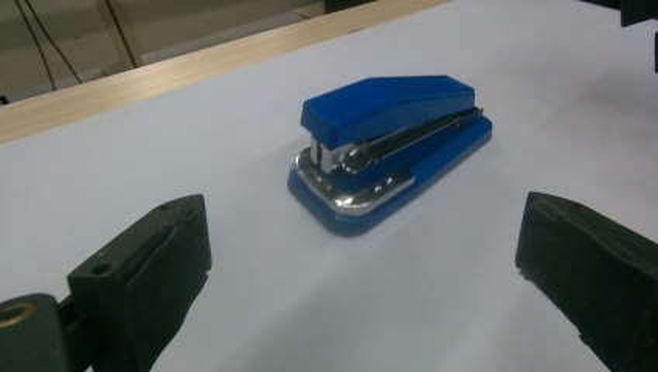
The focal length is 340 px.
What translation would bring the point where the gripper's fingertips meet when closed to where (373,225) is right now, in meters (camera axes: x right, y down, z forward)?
(0.012, 0.012, 0.056)

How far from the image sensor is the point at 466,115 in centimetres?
20.6

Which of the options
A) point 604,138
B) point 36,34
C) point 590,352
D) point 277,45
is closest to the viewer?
point 590,352

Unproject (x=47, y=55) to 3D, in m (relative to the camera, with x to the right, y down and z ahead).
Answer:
(-0.835, -0.390, 0.990)

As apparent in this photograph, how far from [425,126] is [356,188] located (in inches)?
2.37

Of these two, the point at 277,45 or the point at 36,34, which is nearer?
the point at 277,45

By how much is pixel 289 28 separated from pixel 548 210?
0.38 m

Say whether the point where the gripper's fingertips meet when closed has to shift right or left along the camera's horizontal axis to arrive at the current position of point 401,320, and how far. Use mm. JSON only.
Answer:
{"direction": "right", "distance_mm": 20}

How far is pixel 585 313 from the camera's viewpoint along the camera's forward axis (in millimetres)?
73

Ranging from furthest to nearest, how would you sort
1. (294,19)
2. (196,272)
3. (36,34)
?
(294,19) → (36,34) → (196,272)

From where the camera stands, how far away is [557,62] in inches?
11.68

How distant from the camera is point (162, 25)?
1.21 metres

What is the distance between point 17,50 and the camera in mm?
944

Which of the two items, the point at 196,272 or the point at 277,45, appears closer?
the point at 196,272

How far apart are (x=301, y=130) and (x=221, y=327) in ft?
0.43

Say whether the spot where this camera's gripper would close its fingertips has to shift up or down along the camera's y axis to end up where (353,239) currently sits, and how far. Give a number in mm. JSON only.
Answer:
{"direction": "down", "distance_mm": 19}

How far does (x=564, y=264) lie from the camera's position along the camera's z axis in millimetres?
77

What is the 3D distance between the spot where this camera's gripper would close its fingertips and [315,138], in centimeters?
5.0

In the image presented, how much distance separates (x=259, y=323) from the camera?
13.7cm

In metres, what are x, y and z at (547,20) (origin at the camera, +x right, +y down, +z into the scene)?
(0.237, -0.180, 0.363)

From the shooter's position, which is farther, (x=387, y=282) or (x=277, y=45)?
(x=277, y=45)

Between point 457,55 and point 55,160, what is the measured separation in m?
0.32

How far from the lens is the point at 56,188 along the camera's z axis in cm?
18.7

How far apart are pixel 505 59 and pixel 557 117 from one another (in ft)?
0.29

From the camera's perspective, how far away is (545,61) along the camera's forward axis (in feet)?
0.98

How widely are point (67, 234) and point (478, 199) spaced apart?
0.21 meters

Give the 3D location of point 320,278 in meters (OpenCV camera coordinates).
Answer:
(-0.004, 0.041, 0.151)
